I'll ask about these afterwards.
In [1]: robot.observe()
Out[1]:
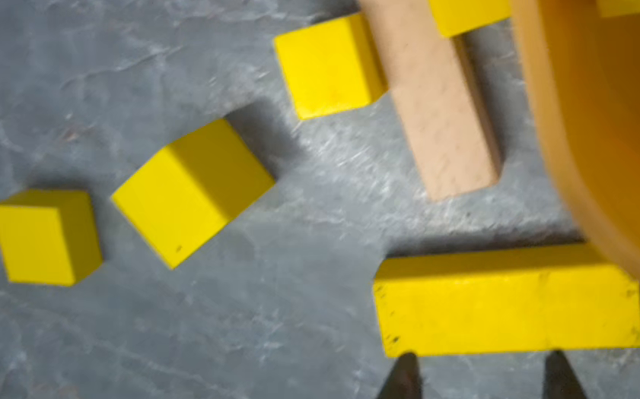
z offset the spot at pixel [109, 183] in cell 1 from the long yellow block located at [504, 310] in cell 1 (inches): 2.5
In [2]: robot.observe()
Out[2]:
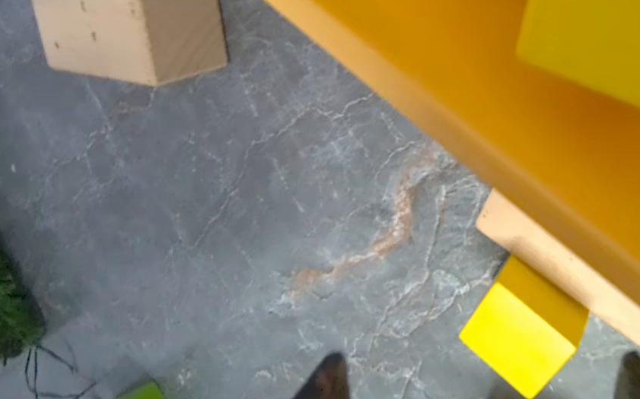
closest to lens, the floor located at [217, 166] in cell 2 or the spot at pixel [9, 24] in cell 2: floor located at [217, 166] in cell 2
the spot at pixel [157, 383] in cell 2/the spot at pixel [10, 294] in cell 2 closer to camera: spot at pixel [157, 383] in cell 2
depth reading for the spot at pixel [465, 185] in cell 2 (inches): 6.1
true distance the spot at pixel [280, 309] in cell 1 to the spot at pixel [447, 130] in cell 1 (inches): 4.2
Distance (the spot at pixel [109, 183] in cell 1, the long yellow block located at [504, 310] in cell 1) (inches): 6.3
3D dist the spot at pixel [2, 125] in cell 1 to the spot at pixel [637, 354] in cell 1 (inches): 10.2
